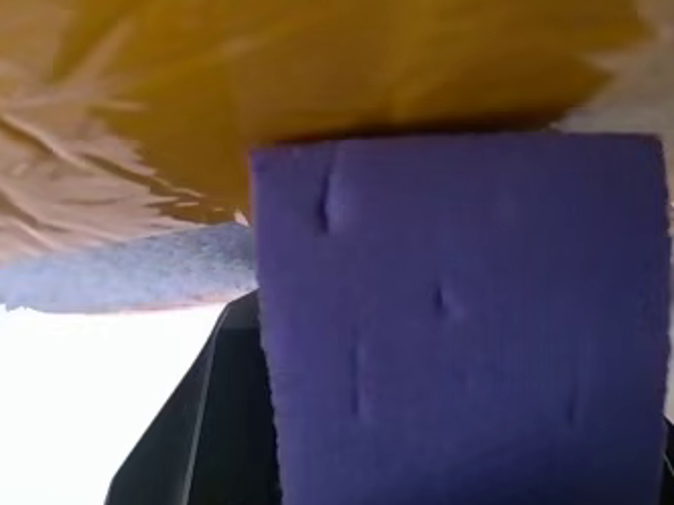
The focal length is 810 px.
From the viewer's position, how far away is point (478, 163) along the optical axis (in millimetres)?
58

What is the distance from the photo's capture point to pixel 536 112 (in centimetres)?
6.5

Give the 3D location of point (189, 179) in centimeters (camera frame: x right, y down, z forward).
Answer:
(-1.3, -0.7, 7.3)

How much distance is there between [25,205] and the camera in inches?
3.07

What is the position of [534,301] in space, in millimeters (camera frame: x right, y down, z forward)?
(14, 4, 58)

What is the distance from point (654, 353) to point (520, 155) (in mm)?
18

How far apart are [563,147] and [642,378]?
0.71 inches

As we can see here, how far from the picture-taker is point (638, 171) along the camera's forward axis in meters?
0.059

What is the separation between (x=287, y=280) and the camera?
0.188 ft

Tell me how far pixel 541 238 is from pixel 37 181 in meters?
0.045

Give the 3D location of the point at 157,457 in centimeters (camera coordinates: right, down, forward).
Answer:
(-1.6, 1.8, 7.2)

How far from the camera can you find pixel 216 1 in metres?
0.049

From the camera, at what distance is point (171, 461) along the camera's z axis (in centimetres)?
7.1

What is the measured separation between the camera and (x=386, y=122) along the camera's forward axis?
0.062 meters

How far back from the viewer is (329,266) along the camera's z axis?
58mm

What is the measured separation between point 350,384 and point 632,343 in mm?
21
